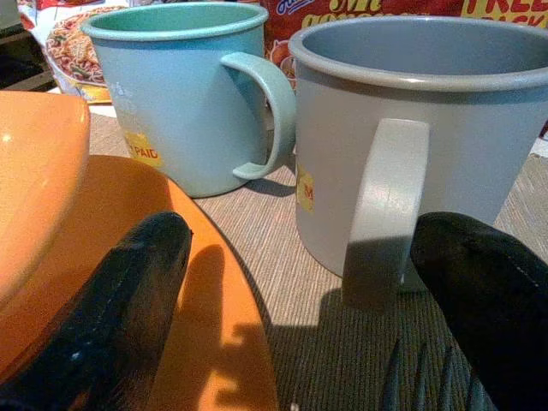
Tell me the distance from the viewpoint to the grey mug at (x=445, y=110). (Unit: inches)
3.2 in
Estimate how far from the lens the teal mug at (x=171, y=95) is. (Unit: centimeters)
13.4 cm
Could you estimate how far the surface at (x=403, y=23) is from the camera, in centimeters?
13.3 cm
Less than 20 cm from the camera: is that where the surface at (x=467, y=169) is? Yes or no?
yes
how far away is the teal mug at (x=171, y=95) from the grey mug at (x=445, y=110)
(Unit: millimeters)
98 mm
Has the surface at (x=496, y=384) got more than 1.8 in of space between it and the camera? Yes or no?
yes
